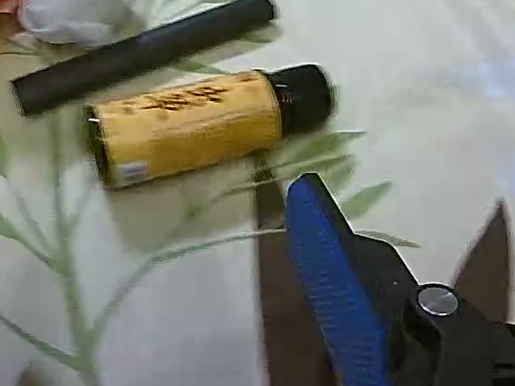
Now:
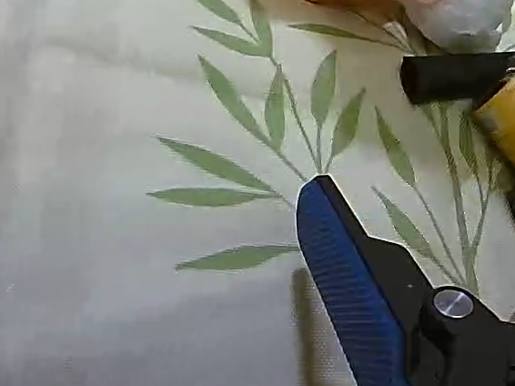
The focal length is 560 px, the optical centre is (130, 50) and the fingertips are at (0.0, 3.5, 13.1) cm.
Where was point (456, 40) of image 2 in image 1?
[60, 32]
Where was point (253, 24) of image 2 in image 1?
out of view
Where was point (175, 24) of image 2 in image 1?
out of view
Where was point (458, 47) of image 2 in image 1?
[76, 38]
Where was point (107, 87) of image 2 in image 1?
out of view
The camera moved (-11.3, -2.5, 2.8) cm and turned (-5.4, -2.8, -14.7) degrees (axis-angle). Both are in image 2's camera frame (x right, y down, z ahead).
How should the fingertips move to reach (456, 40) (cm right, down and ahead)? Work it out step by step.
In image 1: (60, 32)
Lens distortion: too large to triangulate
Depth by eye: about 15.3 cm
Right of the camera: about 10.1 cm
Down from the camera: about -0.3 cm
Offset = (right, down, depth) - fingertips = (10.1, -0.3, 15.3) - (0.0, 3.5, 13.1) = (10.1, -3.8, 2.2) cm
Would the fingertips close on that exact spot? no
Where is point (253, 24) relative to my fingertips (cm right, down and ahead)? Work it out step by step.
In image 1: out of view, so can't triangulate
Depth by eye: about 16.8 cm
Right of the camera = (x - centre x) * depth / focal length = (253 - 130) * 16.8 / 560 = 3.7 cm
Down from the camera = (y - centre y) * depth / focal length = (24 - 50) * 16.8 / 560 = -0.8 cm
Offset = (right, down, depth) - fingertips = (3.7, -0.8, 16.8) - (0.0, 3.5, 13.1) = (3.7, -4.3, 3.7) cm
Would the fingertips close on that exact spot? no
